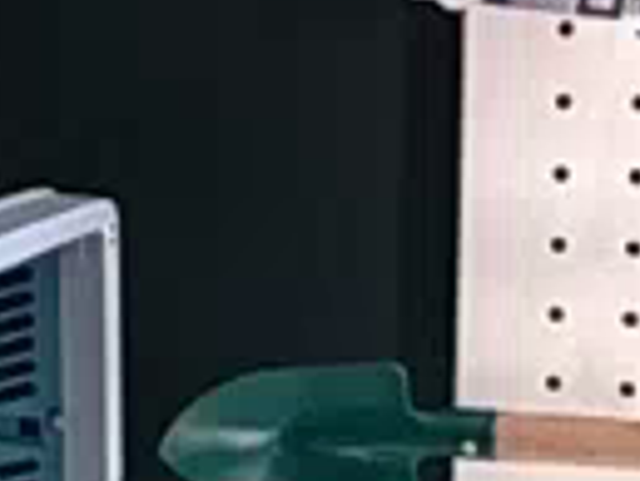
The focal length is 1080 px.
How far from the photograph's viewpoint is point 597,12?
343mm

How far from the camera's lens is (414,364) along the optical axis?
1.721 feet

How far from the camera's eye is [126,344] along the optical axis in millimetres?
570

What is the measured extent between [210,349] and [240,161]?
0.099 m

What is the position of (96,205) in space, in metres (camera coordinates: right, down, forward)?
(-0.081, -0.013, 0.385)

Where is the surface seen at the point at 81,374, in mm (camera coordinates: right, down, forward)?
(-90, 50, 402)

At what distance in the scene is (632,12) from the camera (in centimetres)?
34.4

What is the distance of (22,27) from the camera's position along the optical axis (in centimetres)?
55.7

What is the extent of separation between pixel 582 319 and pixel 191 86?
0.722ft

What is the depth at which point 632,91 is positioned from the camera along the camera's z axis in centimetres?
43.4

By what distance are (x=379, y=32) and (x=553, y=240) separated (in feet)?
0.429

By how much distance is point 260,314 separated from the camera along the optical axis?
1.790 feet

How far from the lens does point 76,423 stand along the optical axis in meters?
0.406

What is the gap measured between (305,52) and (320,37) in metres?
0.010

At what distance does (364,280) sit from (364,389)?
12.5cm

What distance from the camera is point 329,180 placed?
0.524 m

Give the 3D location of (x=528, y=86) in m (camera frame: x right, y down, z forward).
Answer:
(0.084, -0.063, 0.442)
